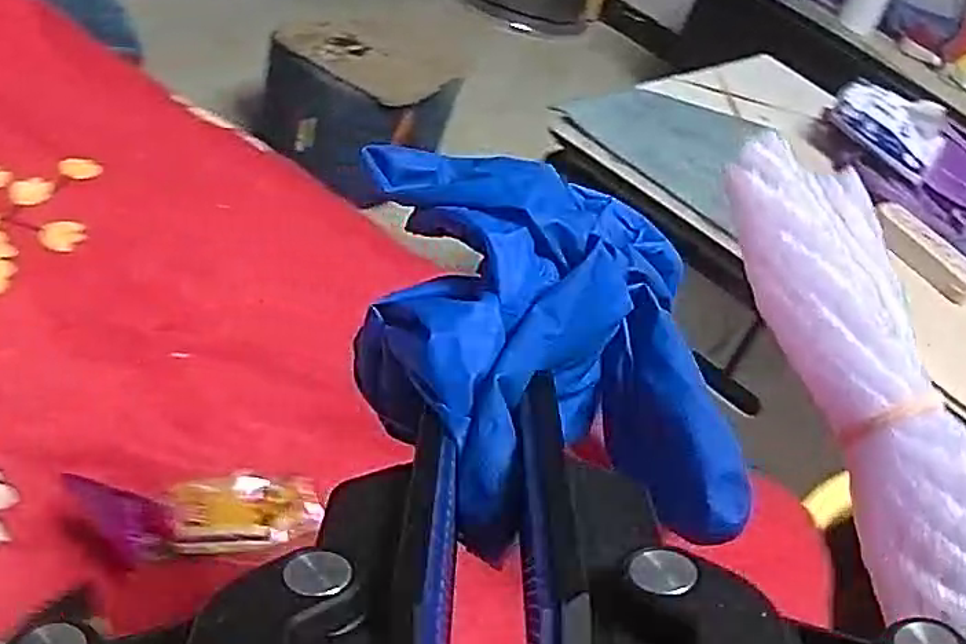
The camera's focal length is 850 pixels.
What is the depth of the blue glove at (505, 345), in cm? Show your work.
Real size ≈ 5.2 cm
Opposite edges: (355, 357), (679, 333)
Apparent size = √((679 − 355)² + (357 − 333)²) = 325 px
Distance = focal length × real size ÷ apparent size = 850 × 5.2 ÷ 325 = 13.6 cm
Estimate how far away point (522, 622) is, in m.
0.243
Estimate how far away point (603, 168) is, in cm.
90.5
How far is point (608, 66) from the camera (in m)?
2.396
